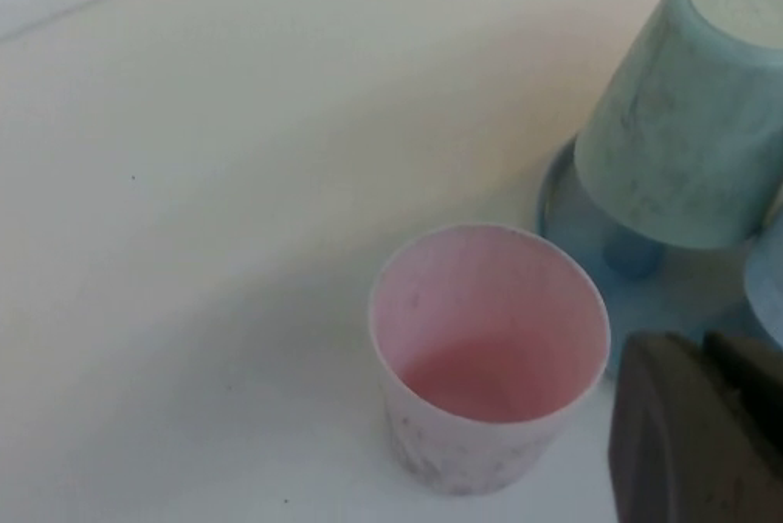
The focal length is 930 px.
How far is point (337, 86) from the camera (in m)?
0.53
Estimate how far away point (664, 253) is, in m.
0.44
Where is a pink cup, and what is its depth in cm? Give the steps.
Position in the image: (490, 325)
Edges: (468, 225), (519, 476)
Span in the image = √((519 − 468)² + (476 − 225)²) = 256 px
Actual span ≈ 9.9 cm
Depth = focal length × actual span ÷ span in the image = 930 × 9.9 ÷ 256 = 36.0 cm
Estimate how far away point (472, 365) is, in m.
0.40
